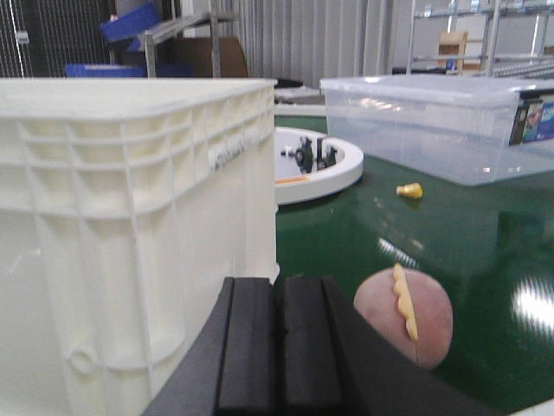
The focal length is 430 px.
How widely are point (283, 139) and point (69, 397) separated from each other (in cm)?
103.7

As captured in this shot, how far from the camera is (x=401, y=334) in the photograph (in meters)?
0.30

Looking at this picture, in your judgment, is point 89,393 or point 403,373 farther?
point 89,393

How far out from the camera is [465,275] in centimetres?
50.8

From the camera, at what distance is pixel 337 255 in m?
0.56

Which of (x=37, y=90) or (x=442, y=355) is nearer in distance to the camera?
(x=442, y=355)

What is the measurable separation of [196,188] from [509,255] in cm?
44.7

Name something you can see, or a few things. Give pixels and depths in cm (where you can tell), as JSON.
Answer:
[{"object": "white round hub", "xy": [316, 165]}, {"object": "clear plastic bin", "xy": [433, 126]}, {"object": "box", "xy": [131, 199], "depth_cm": 22.2}]

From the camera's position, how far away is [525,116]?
32.39 inches

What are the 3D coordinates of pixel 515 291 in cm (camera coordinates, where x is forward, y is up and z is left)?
(46.9, -10.6, -25.9)

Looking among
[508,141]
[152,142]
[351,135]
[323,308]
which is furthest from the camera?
[351,135]

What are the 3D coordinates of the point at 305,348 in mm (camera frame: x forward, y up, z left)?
(88, -32, -6)

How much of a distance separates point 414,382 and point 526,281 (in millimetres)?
496

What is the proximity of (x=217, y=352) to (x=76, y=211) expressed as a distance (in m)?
0.17

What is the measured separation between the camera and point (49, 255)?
0.23 m

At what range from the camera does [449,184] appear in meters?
0.85

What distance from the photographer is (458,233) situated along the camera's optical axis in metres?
0.62

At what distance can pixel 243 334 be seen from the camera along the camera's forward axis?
9.1 cm
